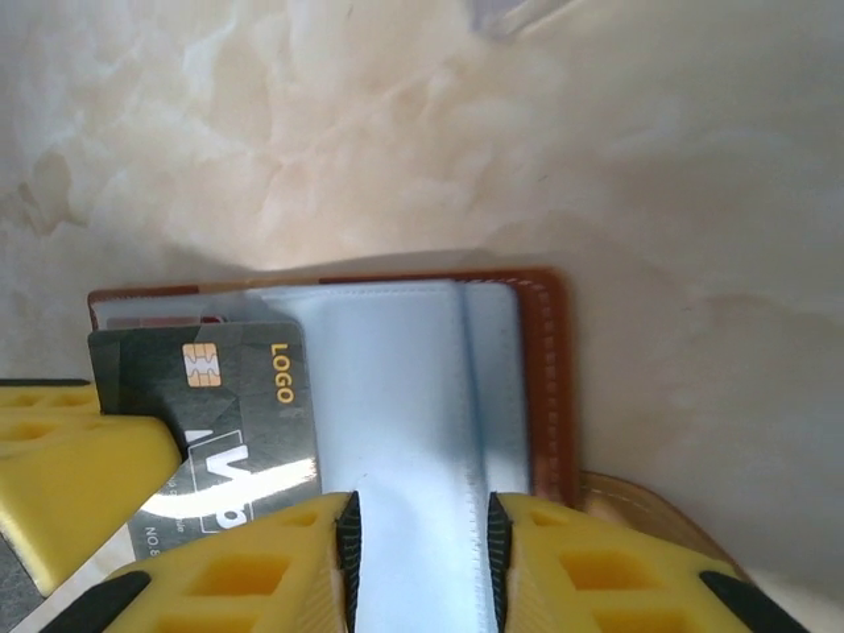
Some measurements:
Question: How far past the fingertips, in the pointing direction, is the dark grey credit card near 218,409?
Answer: 40 millimetres

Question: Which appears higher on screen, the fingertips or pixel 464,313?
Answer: pixel 464,313

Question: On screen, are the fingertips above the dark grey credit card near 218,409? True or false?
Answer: false

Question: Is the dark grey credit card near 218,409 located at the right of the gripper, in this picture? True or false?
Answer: false

